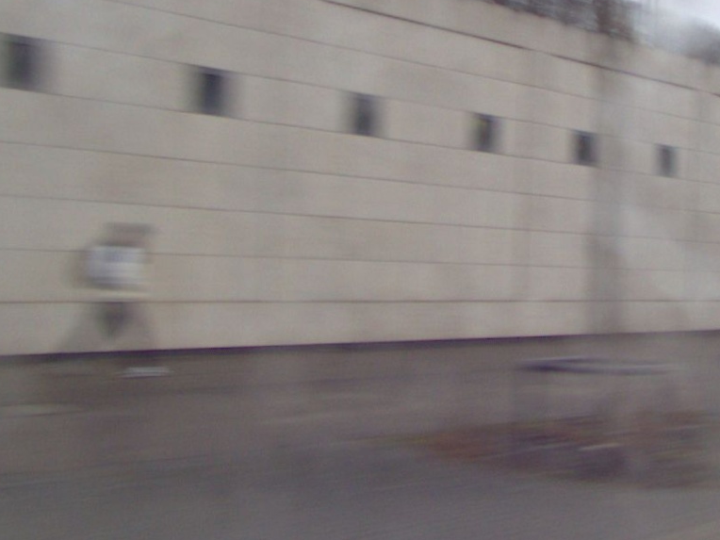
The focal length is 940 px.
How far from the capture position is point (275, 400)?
913cm

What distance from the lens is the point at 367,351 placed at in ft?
45.0

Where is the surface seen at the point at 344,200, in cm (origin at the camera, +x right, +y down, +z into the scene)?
(-20, -99, 1397)

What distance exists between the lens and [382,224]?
47.0ft

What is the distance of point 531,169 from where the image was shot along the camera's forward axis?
15942 millimetres

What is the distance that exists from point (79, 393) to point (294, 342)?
4.52m

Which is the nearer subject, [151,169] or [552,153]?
[151,169]

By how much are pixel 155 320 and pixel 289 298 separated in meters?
1.93

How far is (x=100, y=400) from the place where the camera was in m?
8.84

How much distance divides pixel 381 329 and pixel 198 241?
3.16 m

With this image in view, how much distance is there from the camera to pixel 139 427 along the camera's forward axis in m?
7.62

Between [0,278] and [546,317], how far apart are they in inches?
347

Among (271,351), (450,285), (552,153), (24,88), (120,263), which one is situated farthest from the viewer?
(552,153)

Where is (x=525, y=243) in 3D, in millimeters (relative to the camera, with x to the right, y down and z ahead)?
(2854, -436, 15916)

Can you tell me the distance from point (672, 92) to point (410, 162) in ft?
21.9

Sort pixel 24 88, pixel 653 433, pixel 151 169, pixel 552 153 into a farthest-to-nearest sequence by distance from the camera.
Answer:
1. pixel 552 153
2. pixel 151 169
3. pixel 24 88
4. pixel 653 433

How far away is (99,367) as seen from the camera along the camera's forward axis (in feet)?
37.0

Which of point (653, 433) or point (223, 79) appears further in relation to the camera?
point (223, 79)

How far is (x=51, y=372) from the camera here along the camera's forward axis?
10538 millimetres

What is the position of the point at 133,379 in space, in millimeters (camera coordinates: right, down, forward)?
(-2404, 1135, 10420)

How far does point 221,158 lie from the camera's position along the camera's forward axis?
508 inches

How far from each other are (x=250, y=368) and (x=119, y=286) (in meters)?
1.76
